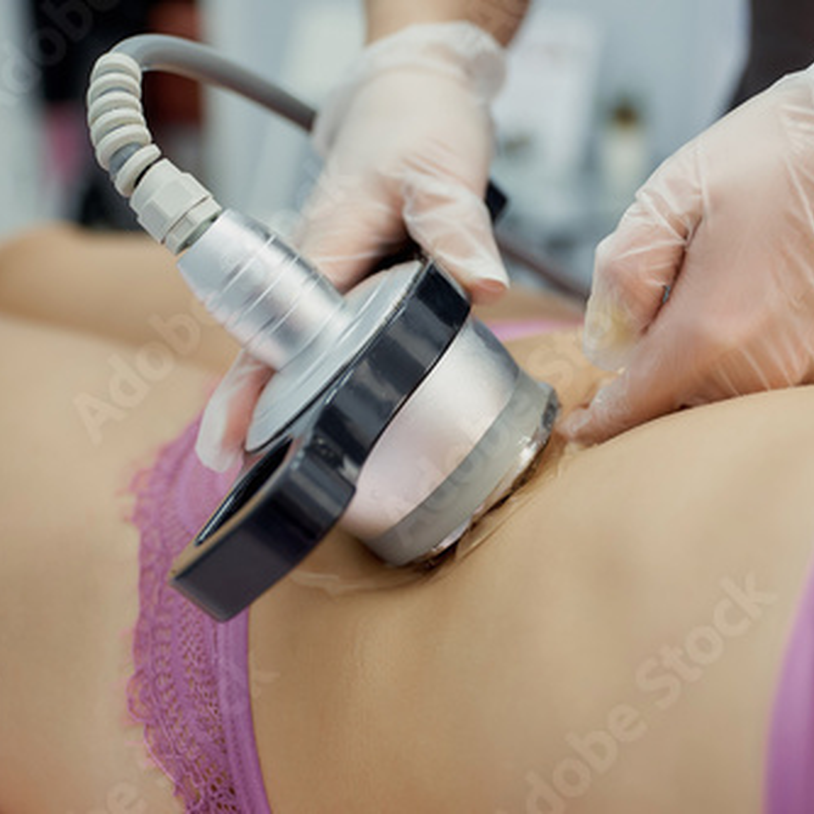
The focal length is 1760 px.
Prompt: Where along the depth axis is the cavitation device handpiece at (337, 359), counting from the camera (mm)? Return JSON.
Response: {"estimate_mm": 582}

